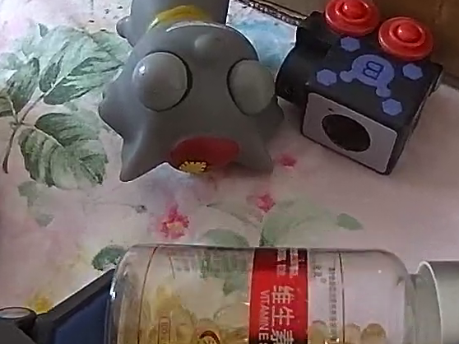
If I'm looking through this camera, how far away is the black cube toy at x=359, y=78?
Approximately 197 millimeters.
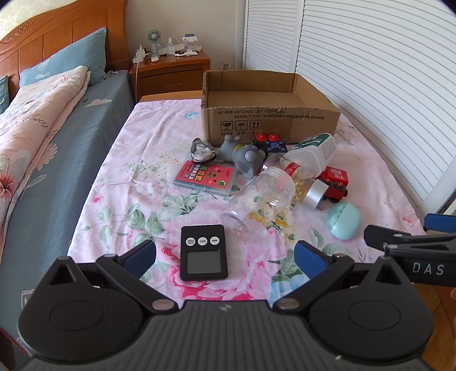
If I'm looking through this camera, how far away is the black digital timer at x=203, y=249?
Approximately 233 millimeters.
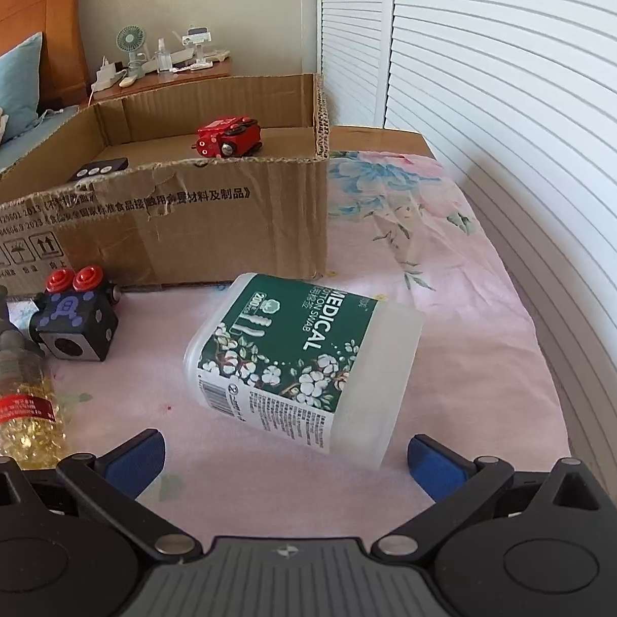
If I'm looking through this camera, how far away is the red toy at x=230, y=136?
Approximately 273 millimeters.
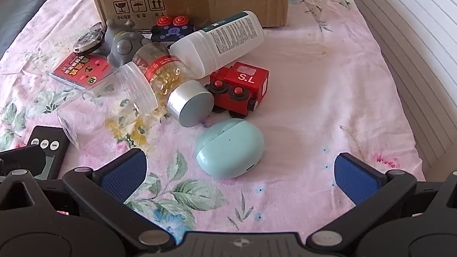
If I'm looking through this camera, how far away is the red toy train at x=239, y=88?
Approximately 269 millimeters.
